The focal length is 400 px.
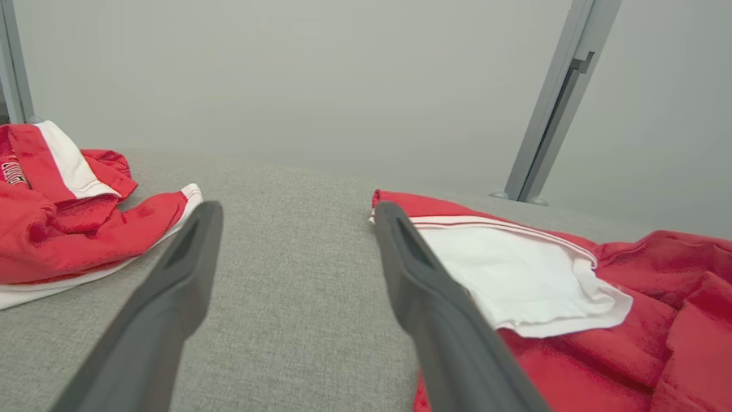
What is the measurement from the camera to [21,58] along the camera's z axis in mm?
682

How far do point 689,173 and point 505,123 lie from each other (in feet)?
1.058

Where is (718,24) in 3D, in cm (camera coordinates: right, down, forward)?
(51.4, -26.6, 61.6)

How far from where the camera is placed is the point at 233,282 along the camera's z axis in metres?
0.265

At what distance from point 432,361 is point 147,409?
4.8 cm

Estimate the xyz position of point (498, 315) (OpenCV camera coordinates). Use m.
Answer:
(0.075, 0.063, 0.241)

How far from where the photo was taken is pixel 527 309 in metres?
0.256

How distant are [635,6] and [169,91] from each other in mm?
774

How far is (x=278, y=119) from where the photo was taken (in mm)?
720

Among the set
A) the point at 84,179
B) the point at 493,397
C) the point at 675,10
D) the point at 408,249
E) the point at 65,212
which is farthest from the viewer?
the point at 675,10

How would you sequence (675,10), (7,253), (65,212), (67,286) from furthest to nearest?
(675,10) → (65,212) → (67,286) → (7,253)

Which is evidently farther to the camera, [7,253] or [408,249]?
[7,253]

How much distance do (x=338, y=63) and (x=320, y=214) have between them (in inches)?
15.66

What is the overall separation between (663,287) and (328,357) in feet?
0.749

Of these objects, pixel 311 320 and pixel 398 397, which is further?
pixel 311 320

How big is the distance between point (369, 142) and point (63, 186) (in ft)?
1.730

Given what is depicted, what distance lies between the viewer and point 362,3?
62.1 centimetres

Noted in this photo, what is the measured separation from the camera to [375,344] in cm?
24.3

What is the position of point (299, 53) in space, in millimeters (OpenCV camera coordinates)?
(-112, -261, 662)

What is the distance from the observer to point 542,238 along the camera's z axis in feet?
1.048

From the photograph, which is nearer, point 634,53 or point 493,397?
point 493,397

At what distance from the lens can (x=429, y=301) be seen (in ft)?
0.255

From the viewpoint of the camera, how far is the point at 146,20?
0.641 metres
